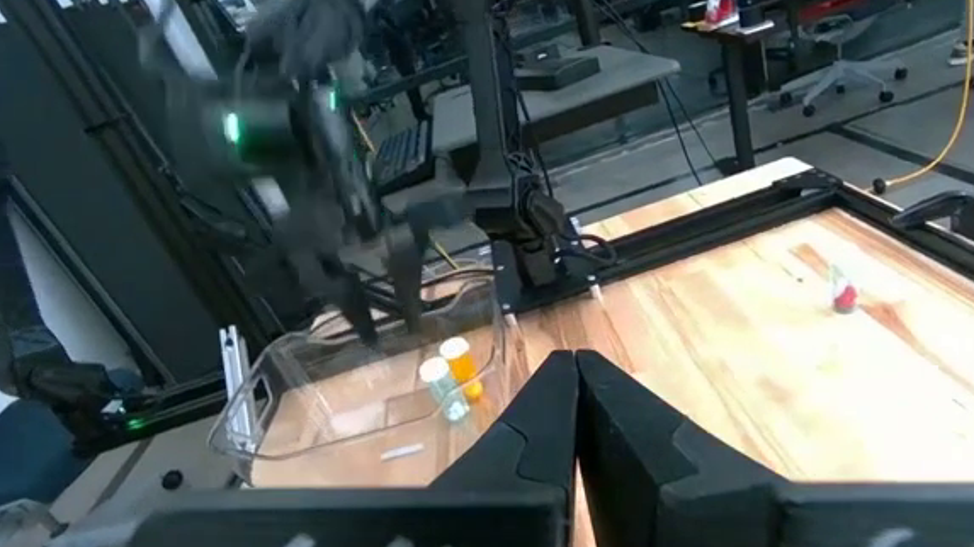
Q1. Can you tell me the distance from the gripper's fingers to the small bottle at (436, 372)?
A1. 0.430 metres

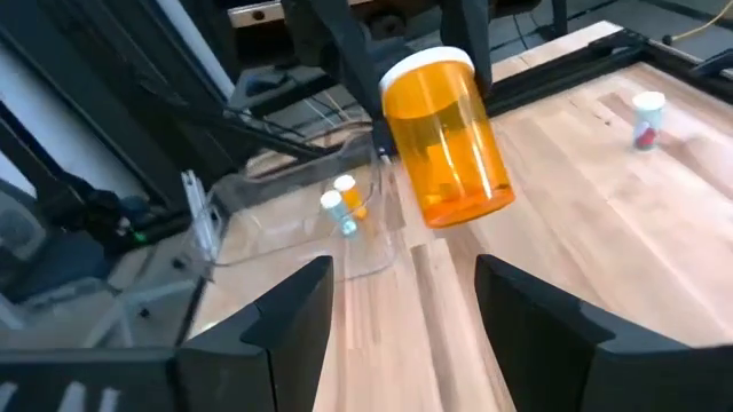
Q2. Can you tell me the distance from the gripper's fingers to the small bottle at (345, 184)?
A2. 0.403 metres

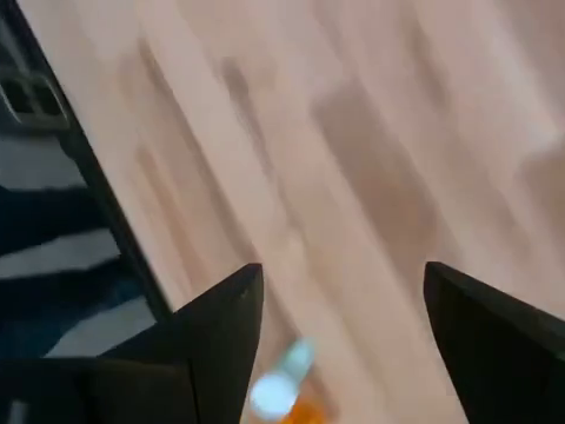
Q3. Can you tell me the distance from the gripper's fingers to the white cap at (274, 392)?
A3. 0.165 metres

